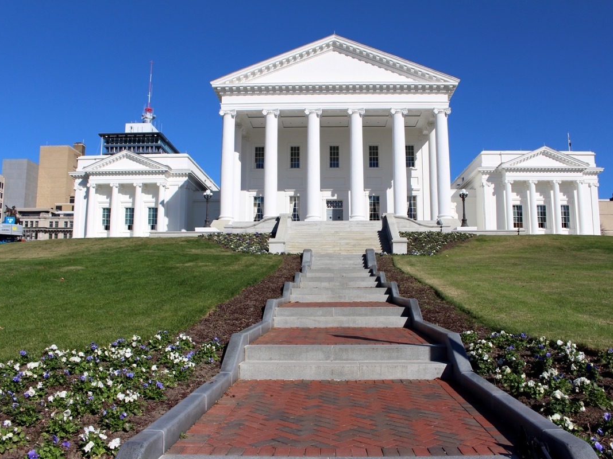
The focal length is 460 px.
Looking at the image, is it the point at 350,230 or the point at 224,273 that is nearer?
the point at 224,273

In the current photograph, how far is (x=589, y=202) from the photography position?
44.3m

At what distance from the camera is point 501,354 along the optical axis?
25.5ft

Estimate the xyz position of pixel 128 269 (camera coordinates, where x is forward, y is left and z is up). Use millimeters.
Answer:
(17152, 6464, -1474)

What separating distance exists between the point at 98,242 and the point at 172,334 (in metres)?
22.4

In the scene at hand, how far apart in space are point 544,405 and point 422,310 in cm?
541

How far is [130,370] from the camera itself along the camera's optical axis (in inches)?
275

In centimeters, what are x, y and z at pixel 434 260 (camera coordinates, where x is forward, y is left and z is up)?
(1987, -550, -135)

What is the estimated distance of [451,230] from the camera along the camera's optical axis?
1249 inches

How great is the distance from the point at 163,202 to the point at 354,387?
4050 centimetres

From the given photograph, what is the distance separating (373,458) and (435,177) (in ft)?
115

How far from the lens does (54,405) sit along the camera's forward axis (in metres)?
5.72

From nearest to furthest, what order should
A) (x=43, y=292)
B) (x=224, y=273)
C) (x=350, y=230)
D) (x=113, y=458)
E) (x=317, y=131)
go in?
(x=113, y=458) → (x=43, y=292) → (x=224, y=273) → (x=350, y=230) → (x=317, y=131)

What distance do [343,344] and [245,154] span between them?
34433mm

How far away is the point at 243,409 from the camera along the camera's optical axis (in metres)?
6.27

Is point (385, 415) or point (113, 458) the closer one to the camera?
point (113, 458)

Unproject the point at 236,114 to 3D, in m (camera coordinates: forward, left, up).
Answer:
(36.97, 5.54, 9.13)

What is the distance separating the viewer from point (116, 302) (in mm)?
11774

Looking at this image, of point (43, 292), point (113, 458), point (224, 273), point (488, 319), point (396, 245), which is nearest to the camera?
point (113, 458)

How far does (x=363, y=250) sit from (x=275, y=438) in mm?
19006

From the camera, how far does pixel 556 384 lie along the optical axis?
6154 millimetres

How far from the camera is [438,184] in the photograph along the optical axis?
34.9m

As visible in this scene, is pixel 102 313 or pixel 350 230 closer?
pixel 102 313
